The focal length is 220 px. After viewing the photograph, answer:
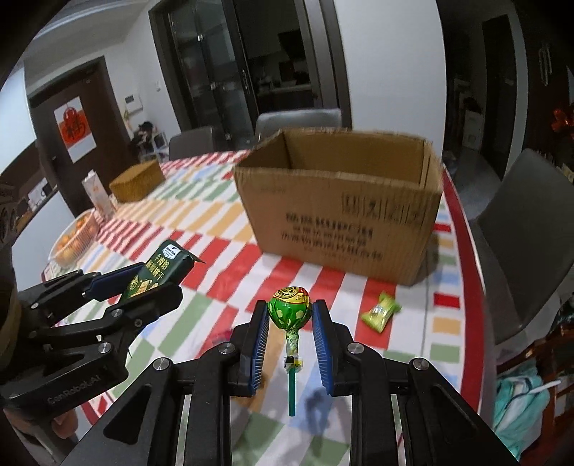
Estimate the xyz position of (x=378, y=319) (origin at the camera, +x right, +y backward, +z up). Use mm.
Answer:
(100, -228, -82)

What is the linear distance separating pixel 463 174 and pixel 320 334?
2.590 metres

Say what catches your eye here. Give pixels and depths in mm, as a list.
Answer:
- lollipop (288, 309): 110 mm

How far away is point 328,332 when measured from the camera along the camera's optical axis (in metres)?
0.090

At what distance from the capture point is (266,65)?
2853 millimetres

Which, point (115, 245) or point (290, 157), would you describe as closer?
point (290, 157)

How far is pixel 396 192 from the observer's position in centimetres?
17.3

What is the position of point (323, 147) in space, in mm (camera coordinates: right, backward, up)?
(53, -320, 157)

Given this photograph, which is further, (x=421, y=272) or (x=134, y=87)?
(x=134, y=87)

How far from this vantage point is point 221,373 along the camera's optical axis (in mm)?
65

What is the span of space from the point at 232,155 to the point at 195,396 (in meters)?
0.812

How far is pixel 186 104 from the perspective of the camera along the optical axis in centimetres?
159.8

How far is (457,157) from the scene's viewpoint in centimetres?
203.1

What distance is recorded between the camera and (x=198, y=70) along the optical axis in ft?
4.320

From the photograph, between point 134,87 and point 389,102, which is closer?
point 389,102

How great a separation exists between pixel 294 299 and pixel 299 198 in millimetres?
143

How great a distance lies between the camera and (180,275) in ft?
0.427

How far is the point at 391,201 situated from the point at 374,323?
135mm
